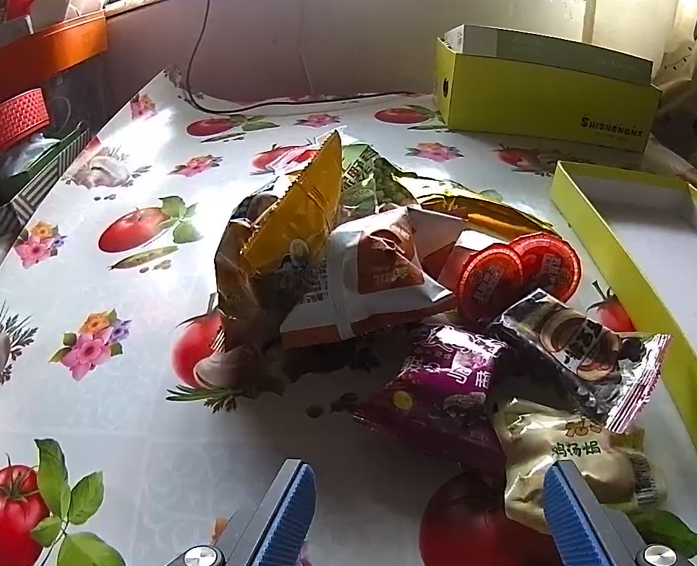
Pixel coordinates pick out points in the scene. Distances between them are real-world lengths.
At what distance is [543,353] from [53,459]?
256 millimetres

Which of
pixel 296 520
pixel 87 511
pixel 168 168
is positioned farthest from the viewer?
pixel 168 168

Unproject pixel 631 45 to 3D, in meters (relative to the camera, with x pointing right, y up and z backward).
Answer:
(0.415, 0.402, -0.526)

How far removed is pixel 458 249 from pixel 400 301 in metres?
0.07

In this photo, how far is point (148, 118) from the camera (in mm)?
521

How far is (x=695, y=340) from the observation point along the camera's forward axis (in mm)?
218

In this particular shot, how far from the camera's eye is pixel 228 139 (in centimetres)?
50.6

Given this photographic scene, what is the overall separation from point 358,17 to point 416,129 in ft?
1.08

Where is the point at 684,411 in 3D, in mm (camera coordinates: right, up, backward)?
(174, -62, -176)

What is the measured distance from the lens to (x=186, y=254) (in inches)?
12.36

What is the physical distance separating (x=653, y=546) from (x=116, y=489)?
0.21 metres

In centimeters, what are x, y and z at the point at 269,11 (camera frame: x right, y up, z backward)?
(-15.1, 46.2, -64.8)

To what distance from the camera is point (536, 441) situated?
0.521ft

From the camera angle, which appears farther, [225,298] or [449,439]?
[225,298]

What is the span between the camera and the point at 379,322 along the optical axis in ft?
0.66

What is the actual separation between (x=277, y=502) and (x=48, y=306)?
288mm

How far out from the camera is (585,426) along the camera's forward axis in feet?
0.53

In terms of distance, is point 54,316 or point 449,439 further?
point 54,316

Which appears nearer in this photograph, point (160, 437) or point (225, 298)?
point (160, 437)

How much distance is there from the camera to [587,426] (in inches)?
6.31

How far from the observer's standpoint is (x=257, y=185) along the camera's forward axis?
1.291 ft

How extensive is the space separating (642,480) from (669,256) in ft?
0.74

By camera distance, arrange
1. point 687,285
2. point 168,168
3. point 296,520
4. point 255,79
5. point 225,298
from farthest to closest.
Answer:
1. point 255,79
2. point 168,168
3. point 687,285
4. point 225,298
5. point 296,520
